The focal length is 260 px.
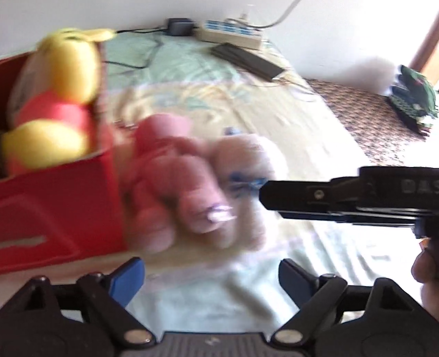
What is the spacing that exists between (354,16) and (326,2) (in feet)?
0.483

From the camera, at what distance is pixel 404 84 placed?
841 mm

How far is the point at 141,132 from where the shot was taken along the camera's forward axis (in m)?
0.270

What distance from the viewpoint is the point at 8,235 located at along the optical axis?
5.39 inches

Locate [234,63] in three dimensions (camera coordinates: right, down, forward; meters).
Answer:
(0.031, -0.243, 0.506)

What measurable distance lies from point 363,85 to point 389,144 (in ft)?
1.395

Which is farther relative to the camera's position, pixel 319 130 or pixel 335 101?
pixel 335 101

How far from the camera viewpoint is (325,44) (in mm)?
774

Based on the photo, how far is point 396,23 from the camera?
732 mm

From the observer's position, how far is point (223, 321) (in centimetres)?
20.2

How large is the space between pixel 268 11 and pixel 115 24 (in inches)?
16.76

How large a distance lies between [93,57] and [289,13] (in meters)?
0.714

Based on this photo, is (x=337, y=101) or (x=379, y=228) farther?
(x=337, y=101)

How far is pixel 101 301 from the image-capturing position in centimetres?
7.1

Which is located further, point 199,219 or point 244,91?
point 244,91

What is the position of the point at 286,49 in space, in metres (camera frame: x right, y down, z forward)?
(0.221, -0.431, 0.758)

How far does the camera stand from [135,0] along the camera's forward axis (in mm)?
501
